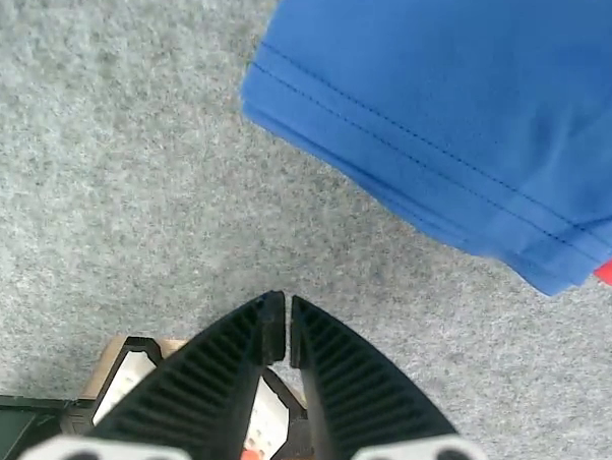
### distance camera the surface at [0, 116]
Tell me briefly.
Maybe 19.8 cm.

### How much farther away does the surface at [595, 402] sit than the blue shirt at [462, 110]? Tell me briefly.
by 11.7 cm

### what's the real distance the blue shirt at [462, 110] to the surface at [597, 57]
Tell me briefly.
~4.1 cm

### i need the depth for the surface at [597, 57]
Tell me briefly.
About 13.2 cm from the camera.

### Estimate the camera's range to the surface at [122, 35]. Answer in a sentence.
The camera is 17.9 cm from the surface at [122, 35].

